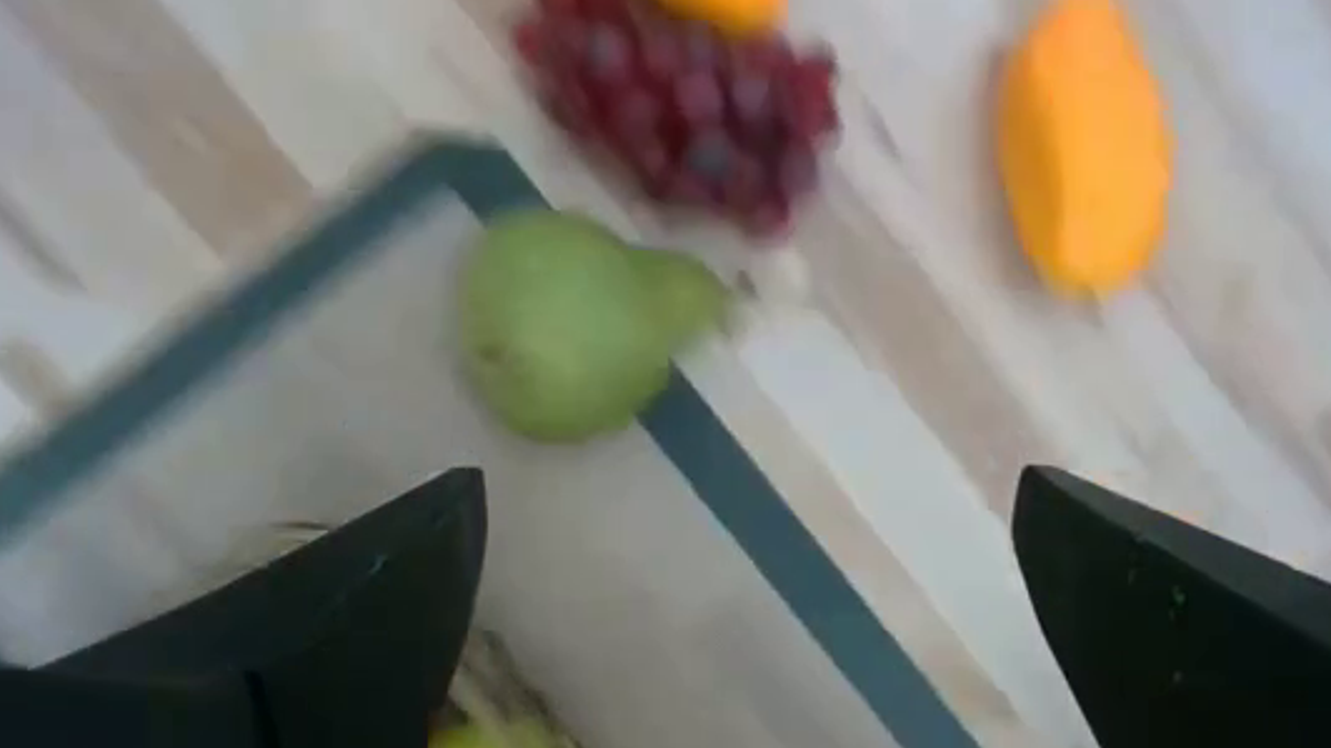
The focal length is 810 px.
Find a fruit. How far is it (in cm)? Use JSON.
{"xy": [1082, 133], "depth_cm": 29.0}
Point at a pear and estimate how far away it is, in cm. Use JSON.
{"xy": [581, 306], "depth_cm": 26.7}
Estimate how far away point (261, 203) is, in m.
0.309
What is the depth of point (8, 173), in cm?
30.1
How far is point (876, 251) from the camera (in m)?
0.330
